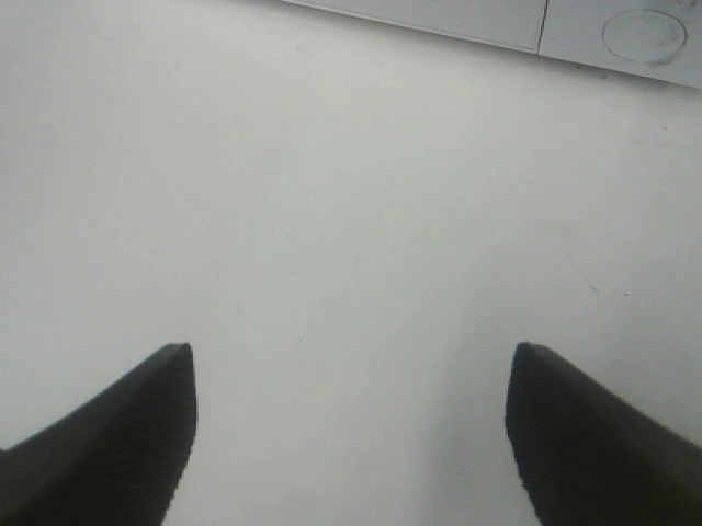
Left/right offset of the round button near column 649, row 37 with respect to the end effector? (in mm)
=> 144 mm right
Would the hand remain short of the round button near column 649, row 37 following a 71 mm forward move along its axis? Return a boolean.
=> true
